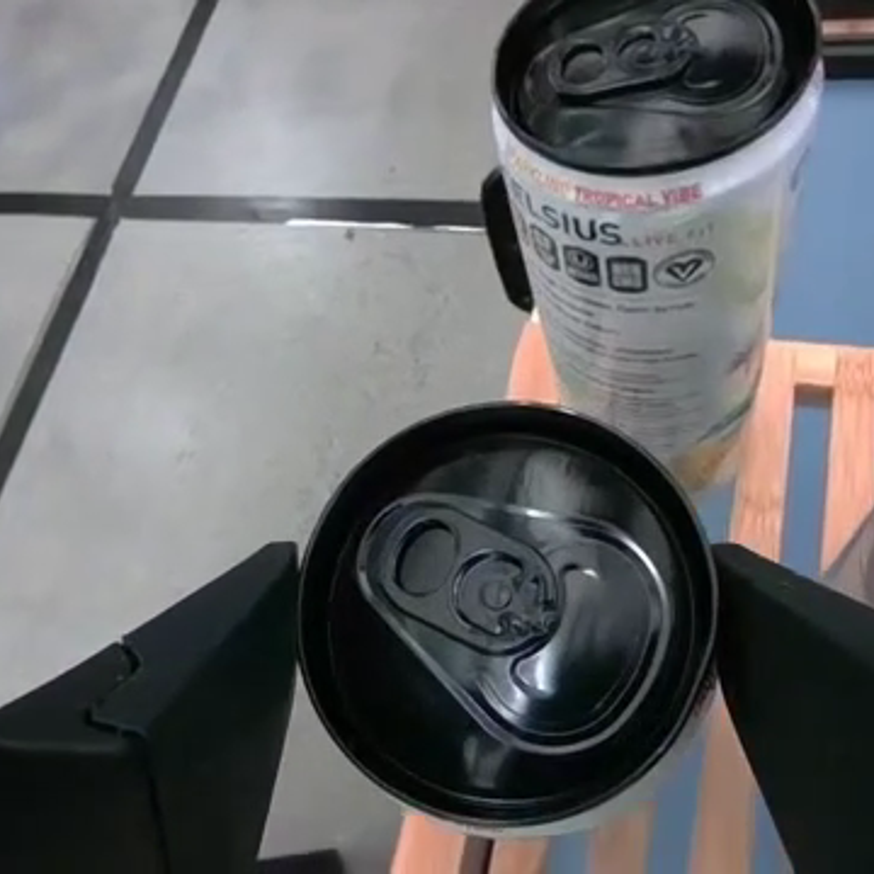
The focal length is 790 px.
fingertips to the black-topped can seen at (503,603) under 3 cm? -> Yes
